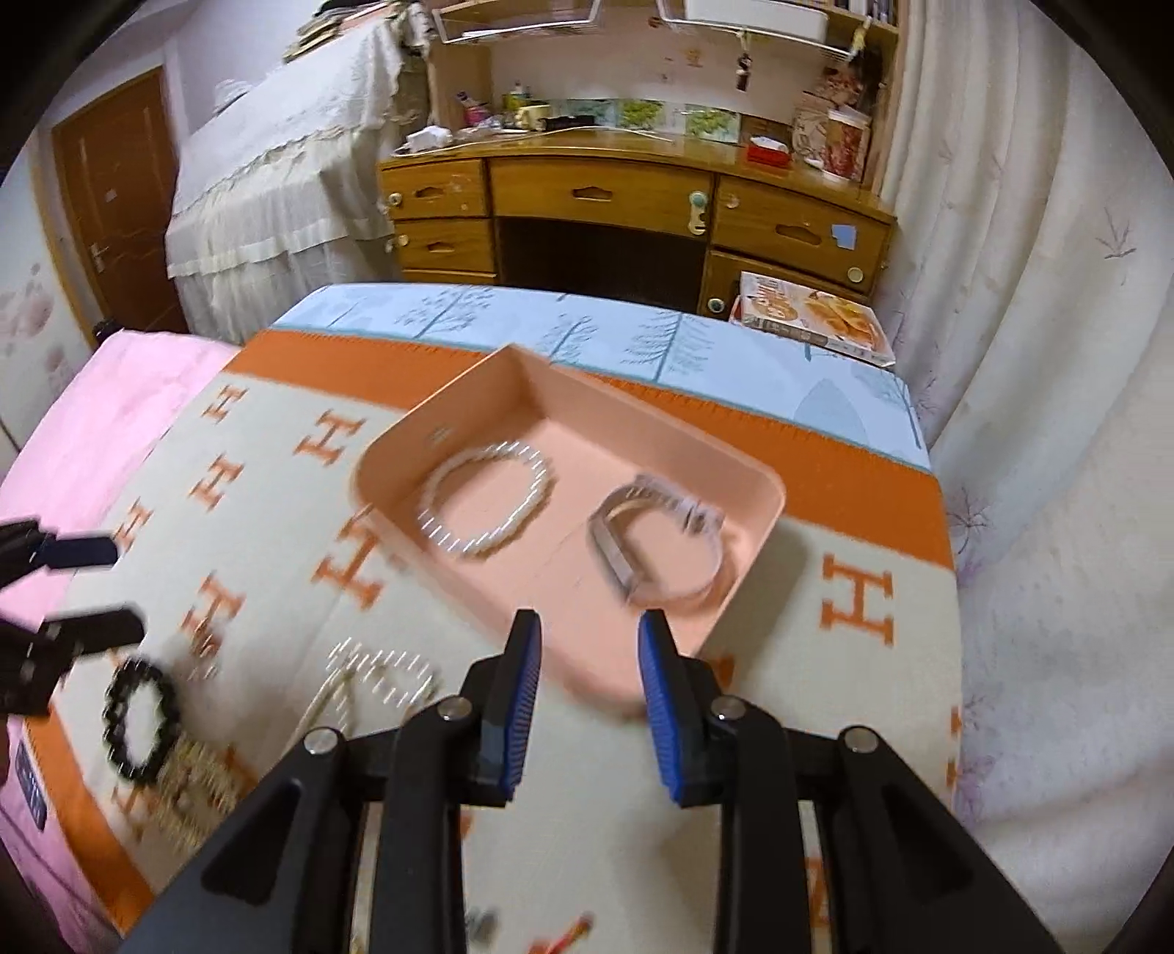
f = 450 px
Question: More than 5 inches wide: is that true of the pink-strapped watch seen at [698, 518]? True or false?
Answer: False.

Question: For the peach tray seen at [596, 435] and the pink-strapped watch seen at [698, 518], which is farther from the camera?
Answer: The peach tray is the farther one.

